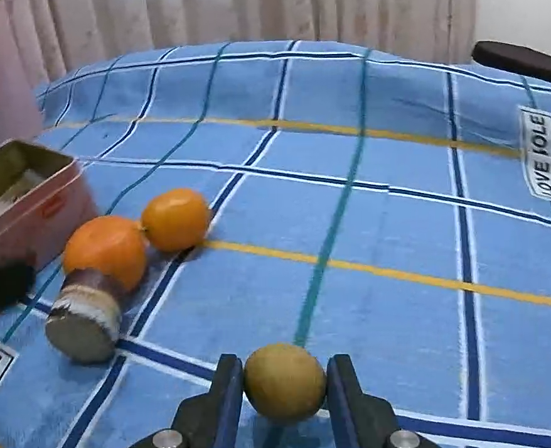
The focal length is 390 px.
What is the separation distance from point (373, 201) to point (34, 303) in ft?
0.70

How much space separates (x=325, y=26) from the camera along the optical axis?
134.1 centimetres

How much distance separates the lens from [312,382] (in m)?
0.11

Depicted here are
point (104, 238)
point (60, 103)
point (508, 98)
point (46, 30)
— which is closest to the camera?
point (104, 238)

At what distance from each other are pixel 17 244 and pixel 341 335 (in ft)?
0.63

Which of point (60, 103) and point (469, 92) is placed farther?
point (60, 103)

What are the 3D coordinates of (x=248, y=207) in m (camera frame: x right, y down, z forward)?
(-0.017, -0.010, 0.241)

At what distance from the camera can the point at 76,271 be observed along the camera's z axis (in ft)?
0.54

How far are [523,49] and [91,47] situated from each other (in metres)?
2.00

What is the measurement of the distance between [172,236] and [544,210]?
24.2 centimetres

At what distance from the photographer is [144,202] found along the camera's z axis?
25.9 centimetres

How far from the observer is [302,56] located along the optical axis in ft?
1.12

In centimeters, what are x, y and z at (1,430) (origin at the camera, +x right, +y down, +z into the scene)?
(-12.7, 9.0, 12.4)

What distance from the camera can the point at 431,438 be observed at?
11.6 cm

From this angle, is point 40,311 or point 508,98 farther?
point 508,98

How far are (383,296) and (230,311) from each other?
7.2 centimetres

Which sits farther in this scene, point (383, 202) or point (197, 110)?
point (197, 110)

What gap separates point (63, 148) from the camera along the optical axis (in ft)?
1.22

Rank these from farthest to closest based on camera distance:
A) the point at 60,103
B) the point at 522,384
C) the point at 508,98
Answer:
the point at 60,103
the point at 508,98
the point at 522,384

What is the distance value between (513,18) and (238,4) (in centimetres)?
171.9

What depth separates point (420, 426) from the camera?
0.12 metres

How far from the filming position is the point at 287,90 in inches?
13.38

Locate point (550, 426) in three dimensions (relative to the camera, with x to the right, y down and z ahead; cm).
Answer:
(11.0, 7.7, 10.8)
